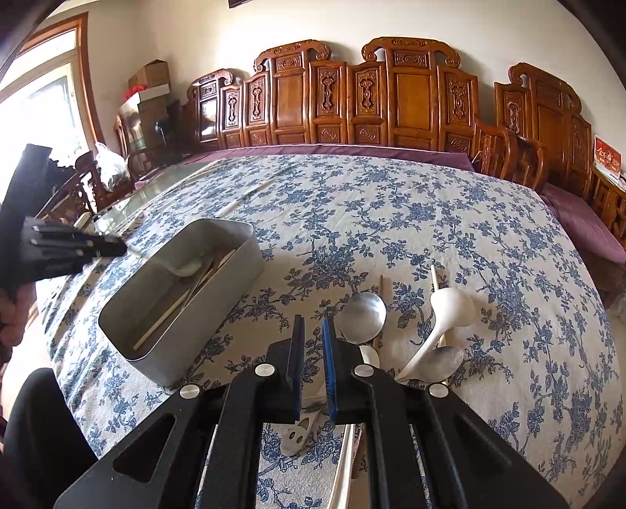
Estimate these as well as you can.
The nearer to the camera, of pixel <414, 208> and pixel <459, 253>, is pixel <459, 253>.
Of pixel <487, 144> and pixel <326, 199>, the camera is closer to pixel <326, 199>.
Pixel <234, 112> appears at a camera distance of 137.0 centimeters.
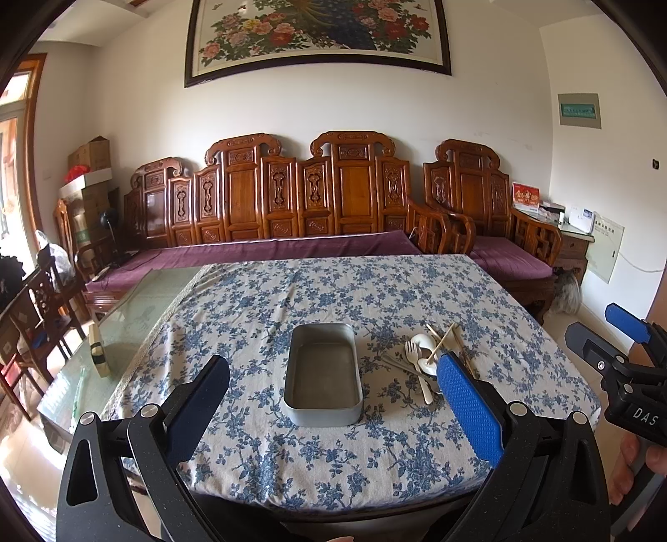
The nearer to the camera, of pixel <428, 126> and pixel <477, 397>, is pixel <477, 397>.
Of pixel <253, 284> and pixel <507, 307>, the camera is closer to pixel <507, 307>.
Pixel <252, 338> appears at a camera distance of 56.4 centimeters.
